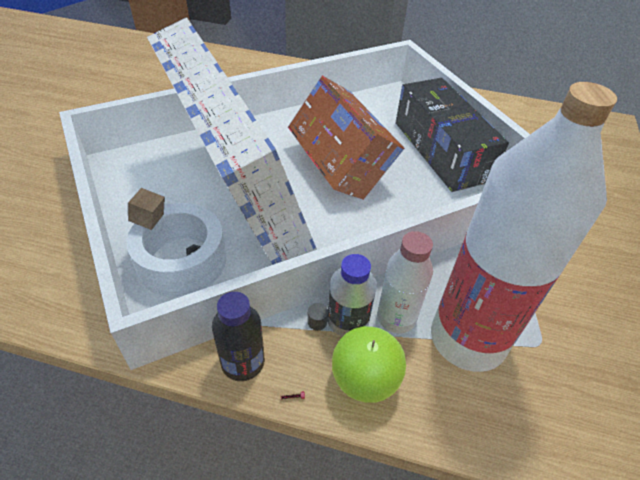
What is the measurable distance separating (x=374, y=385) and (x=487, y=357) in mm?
132

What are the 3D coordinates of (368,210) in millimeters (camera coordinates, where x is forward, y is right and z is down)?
(683, 69, -42)

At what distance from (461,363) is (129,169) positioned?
0.54 m

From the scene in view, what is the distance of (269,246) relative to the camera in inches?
21.11

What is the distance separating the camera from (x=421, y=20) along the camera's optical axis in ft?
8.84

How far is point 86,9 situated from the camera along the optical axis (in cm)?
263.3

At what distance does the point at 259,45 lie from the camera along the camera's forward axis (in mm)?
2429

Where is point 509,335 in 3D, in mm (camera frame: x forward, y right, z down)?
(471, 185, 93)

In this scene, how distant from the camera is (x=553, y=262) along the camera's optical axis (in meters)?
0.39

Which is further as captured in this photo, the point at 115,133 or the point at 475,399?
the point at 115,133

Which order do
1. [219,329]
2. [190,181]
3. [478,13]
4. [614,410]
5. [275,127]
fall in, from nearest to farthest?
[219,329] → [614,410] → [190,181] → [275,127] → [478,13]

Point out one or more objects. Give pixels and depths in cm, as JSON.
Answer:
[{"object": "bottle", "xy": [524, 231], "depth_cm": 36.9}]

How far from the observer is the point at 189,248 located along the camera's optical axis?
611 mm

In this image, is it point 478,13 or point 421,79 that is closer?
point 421,79

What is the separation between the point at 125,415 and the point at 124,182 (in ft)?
2.31

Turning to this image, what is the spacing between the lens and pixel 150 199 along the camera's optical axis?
566 mm

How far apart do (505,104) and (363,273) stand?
0.58 meters

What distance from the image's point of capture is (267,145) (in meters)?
0.45
